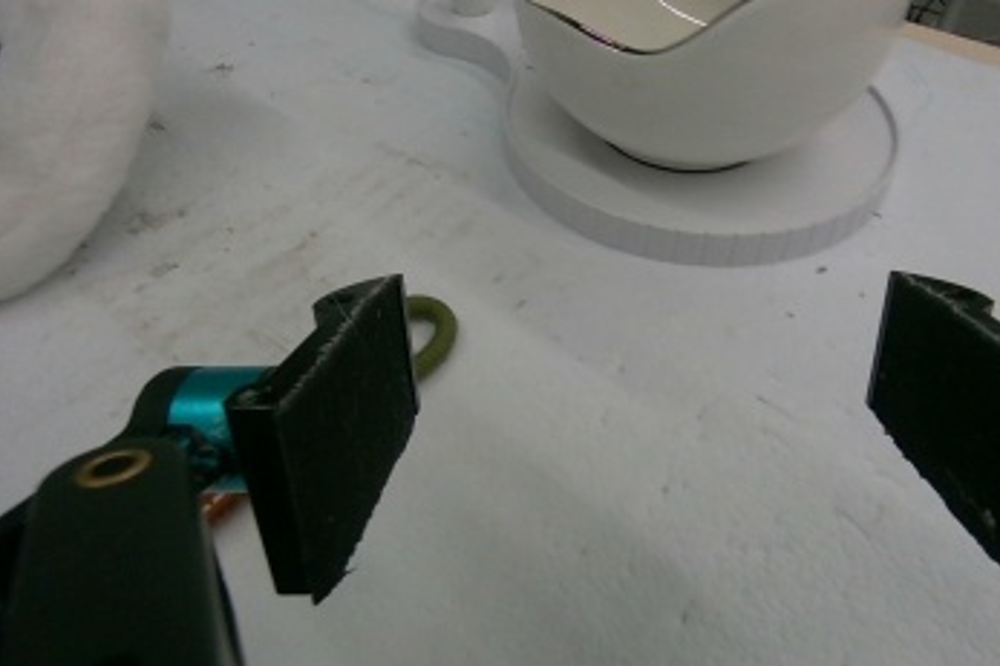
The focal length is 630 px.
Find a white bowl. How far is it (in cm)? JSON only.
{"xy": [701, 79], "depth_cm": 18.2}
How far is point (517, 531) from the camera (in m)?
0.162
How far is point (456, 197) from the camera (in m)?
0.248
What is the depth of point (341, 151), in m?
0.266
